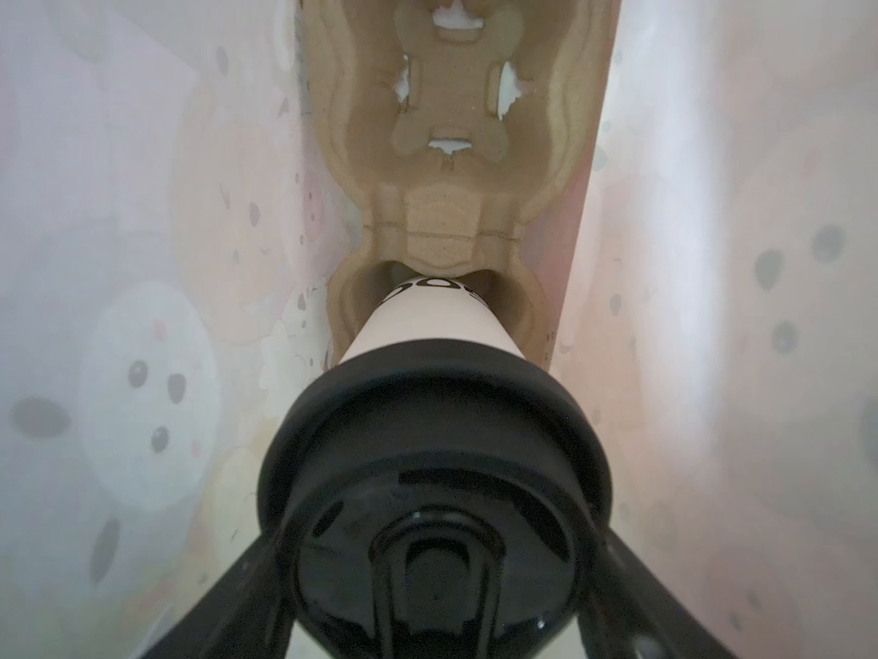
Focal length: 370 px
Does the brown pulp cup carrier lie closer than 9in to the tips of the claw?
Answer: yes
